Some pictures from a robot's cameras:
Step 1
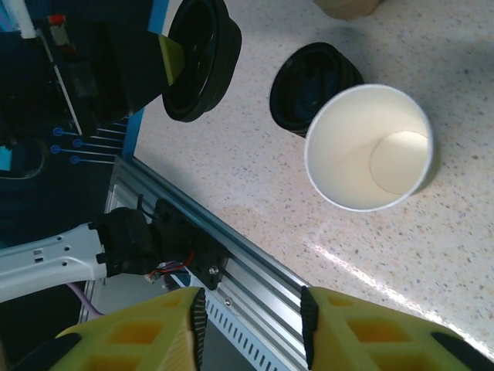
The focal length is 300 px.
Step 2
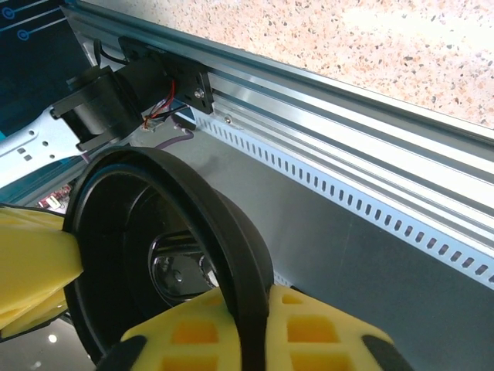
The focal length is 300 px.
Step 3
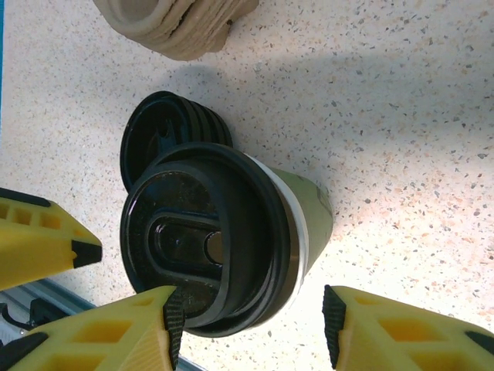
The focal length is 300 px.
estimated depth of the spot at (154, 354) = 70 mm
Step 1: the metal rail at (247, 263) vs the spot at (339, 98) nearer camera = the spot at (339, 98)
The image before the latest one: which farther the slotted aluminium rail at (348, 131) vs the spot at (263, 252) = the slotted aluminium rail at (348, 131)
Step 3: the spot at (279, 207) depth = 124 mm
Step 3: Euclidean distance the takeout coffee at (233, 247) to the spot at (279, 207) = 26 mm
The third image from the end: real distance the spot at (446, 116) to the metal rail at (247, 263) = 290 mm
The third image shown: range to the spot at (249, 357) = 265 mm
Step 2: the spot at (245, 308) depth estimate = 67 mm
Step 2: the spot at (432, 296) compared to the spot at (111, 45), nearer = the spot at (432, 296)
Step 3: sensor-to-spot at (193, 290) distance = 128 mm
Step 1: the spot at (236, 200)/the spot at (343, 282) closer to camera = the spot at (343, 282)
